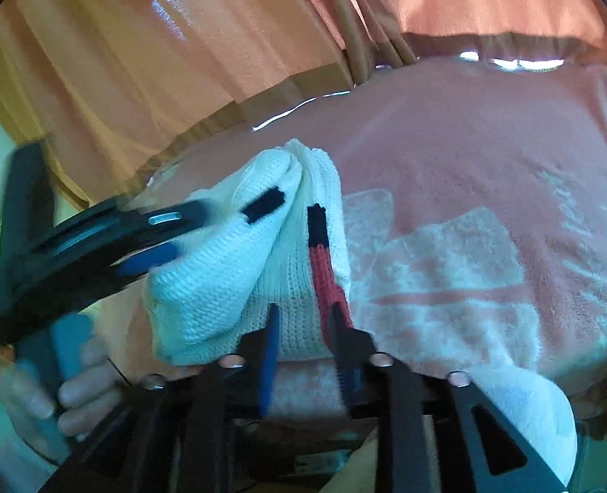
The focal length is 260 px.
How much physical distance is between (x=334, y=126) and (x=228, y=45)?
0.305m

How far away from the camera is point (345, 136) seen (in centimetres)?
37.7

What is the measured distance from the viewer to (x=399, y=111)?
35.7 cm

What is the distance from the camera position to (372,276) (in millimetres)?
218

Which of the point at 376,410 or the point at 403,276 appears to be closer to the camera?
the point at 376,410

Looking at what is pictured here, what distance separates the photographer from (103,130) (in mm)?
540

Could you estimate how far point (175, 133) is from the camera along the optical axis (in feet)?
2.069

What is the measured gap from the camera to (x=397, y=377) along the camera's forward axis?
0.220ft

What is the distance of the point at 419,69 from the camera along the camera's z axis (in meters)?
0.409

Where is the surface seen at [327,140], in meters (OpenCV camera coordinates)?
(0.039, -0.169, 0.391)

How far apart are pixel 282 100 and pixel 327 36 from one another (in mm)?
186

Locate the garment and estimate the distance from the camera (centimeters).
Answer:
(233,259), 15.4 centimeters

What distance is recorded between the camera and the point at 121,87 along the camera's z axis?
474 mm

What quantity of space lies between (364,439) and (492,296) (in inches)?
5.52

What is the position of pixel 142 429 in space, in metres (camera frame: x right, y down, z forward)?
(-0.042, 0.048, 0.045)

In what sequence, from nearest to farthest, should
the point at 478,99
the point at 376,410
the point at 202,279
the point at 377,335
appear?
the point at 376,410
the point at 202,279
the point at 377,335
the point at 478,99

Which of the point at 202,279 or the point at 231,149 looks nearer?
the point at 202,279

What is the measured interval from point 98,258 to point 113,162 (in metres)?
0.803
